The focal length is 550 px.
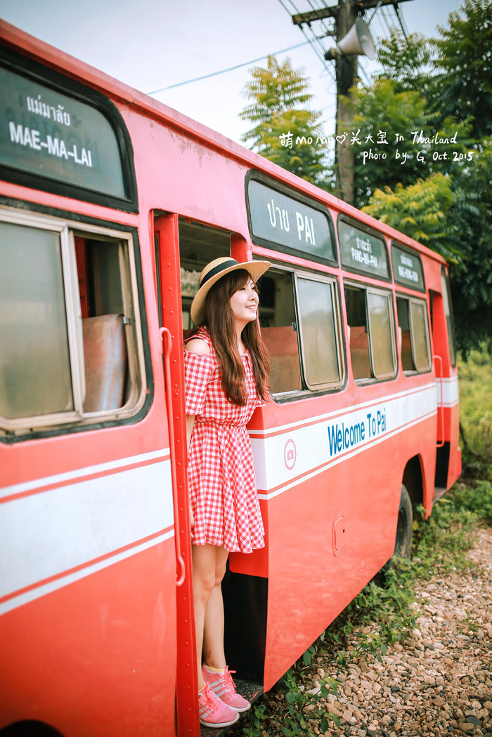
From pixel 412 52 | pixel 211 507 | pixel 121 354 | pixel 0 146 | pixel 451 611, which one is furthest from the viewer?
pixel 412 52

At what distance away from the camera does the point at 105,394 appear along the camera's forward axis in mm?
1979

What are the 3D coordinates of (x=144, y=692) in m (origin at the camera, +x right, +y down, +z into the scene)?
(-0.36, 1.14, 1.92)

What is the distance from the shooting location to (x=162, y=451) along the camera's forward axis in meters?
2.06

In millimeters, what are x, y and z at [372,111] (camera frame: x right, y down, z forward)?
(1771, -3615, 7699)

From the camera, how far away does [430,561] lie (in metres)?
5.07

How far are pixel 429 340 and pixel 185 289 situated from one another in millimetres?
2694

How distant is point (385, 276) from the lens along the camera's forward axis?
4.63 metres

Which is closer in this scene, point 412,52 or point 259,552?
point 259,552

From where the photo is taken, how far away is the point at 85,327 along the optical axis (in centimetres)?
209

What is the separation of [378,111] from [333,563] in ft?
21.5

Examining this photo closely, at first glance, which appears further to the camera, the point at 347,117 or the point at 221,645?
the point at 347,117

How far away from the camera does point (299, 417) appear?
303 centimetres

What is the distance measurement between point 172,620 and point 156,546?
297 millimetres

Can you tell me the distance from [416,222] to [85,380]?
5985mm

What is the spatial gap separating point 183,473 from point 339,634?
104 inches

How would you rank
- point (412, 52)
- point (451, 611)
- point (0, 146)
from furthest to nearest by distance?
point (412, 52) > point (451, 611) > point (0, 146)

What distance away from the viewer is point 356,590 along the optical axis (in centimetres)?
386

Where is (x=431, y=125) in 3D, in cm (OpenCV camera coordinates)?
(271, -356, 802)

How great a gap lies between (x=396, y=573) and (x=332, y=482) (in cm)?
206

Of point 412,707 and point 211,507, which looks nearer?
point 211,507

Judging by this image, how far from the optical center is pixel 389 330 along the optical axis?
464 centimetres

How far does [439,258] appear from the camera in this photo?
6.44 metres
